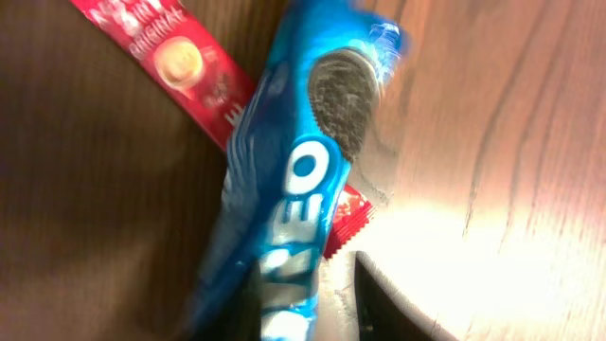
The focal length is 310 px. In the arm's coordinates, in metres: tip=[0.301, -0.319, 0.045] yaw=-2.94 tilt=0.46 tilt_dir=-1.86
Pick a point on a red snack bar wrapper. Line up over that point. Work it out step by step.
Red snack bar wrapper: pixel (152, 27)
Going straight down, the gripper lands at: (275, 238)
Offset right in the image ≈ -0.050 m
Offset up in the image ≈ 0.090 m
Image right, in the arm's axes = (cos(yaw), sin(yaw)) = (cos(-2.94), sin(-2.94)) = (-0.980, -0.200)
Image up, in the arm's axes = (-sin(yaw), cos(yaw)) = (0.200, -0.980)
Move = offset right × image right + offset up × image up = -0.050 × (-0.980, -0.200) + 0.090 × (0.200, -0.980) = (0.067, -0.078) m
New position = tip + move = (0.301, -0.319) + (0.067, -0.078) = (0.368, -0.397) m
Distance to move = √(0.067² + (-0.078)²) = 0.103 m
Lined up before the move (within 0.02 m)? 0.103 ≥ 0.02, so no
